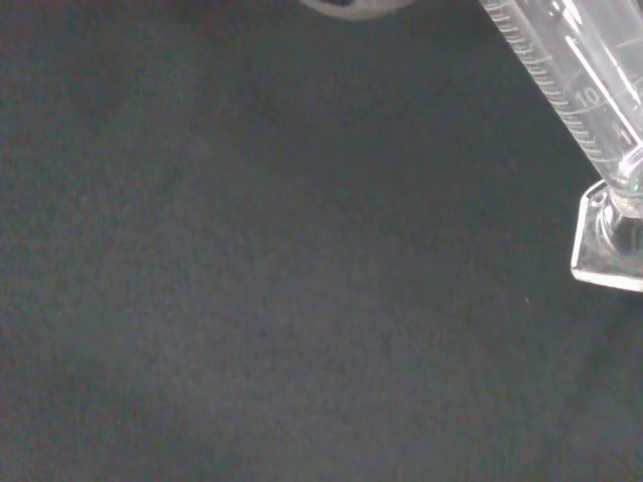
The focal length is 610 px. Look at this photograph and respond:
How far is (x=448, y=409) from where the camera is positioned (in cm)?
31.2

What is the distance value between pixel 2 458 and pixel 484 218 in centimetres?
29.2

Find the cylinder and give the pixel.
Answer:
[578, 80]

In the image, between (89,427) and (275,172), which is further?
(89,427)

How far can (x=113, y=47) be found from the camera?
1.014 ft

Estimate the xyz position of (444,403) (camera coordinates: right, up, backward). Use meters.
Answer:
(0.061, -0.082, -0.312)

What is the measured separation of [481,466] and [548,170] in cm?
15.2

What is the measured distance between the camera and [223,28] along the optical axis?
0.302 m

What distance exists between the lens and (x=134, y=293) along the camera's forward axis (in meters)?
0.324

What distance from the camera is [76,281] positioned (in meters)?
0.327

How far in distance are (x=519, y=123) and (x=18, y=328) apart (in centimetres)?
28.0

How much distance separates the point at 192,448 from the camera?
1.082 ft

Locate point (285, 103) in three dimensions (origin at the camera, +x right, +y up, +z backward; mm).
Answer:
(-19, 68, -303)

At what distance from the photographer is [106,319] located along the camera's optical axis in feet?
1.074

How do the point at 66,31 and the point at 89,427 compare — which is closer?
the point at 66,31

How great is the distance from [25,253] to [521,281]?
25.6 centimetres

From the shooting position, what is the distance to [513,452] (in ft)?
1.018
